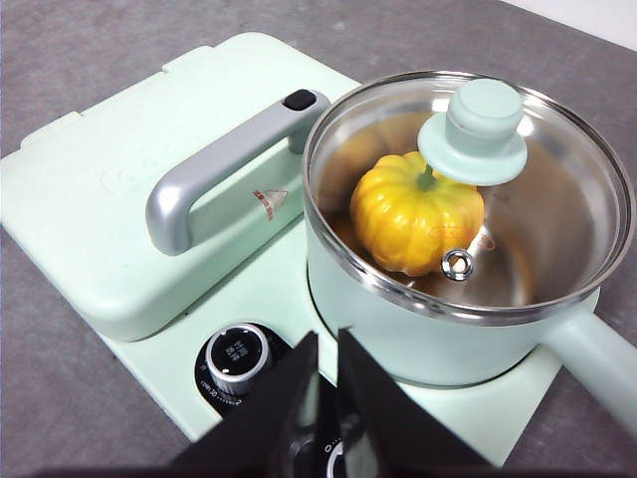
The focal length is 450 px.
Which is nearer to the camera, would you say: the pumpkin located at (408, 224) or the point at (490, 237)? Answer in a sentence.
Depth-wise, of the pumpkin located at (408, 224) and the point at (490, 237), the nearer is the pumpkin located at (408, 224).

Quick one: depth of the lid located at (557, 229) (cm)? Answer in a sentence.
From the viewpoint of this photo, the lid located at (557, 229) is 25 cm away.

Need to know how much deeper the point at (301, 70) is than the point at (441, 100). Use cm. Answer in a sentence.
The point at (301, 70) is more remote from the camera than the point at (441, 100) by 9 cm.

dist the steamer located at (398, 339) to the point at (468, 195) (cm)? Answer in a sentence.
The real-world distance between the steamer located at (398, 339) and the point at (468, 195) is approximately 10 cm.

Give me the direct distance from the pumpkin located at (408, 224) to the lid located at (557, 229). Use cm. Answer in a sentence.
The actual distance between the pumpkin located at (408, 224) and the lid located at (557, 229) is close to 8 cm.

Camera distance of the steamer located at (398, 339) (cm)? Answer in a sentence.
Along the camera's viewing axis, the steamer located at (398, 339) is 21 cm out.

